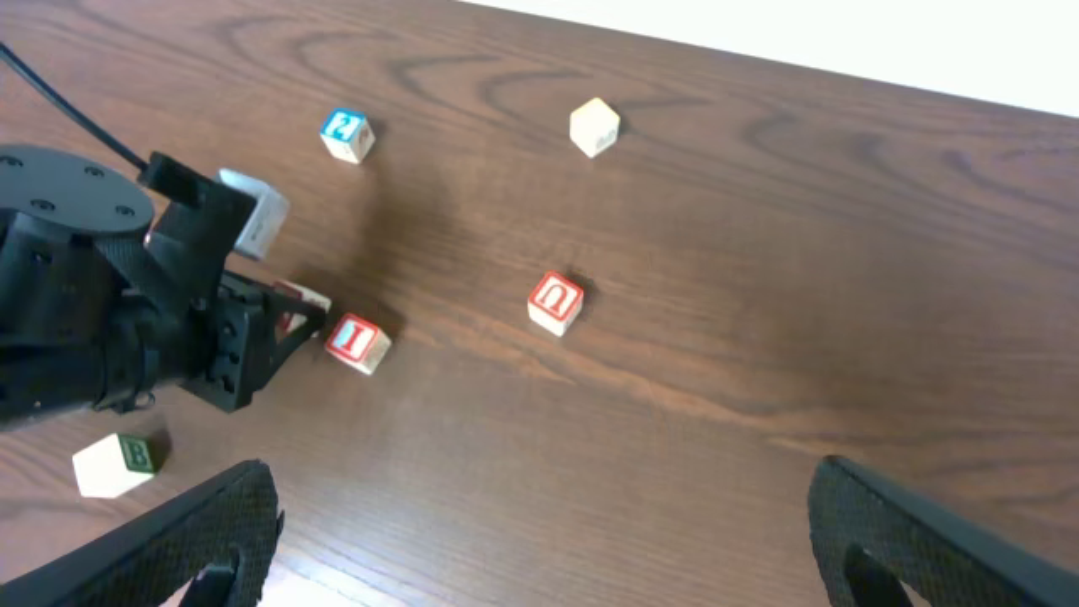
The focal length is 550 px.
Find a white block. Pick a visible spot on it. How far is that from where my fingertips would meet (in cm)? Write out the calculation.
Where the fingertips would meet: at (533, 501), depth ≈ 9.5 cm
White block: at (346, 128), depth ≈ 45.8 cm
Ahead = object depth - fingertip depth = 45.8 - 9.5 = 36.3 cm
Right of the fingertips ≈ -15.8 cm
Down from the fingertips ≈ -17.9 cm
Total distance = √(ahead² + right² + down²) = √(36.3² + (-15.8)² + (-17.9)²) = 43.4 cm
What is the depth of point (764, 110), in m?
0.488
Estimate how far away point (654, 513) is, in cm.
36.5
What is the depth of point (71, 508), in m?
0.381
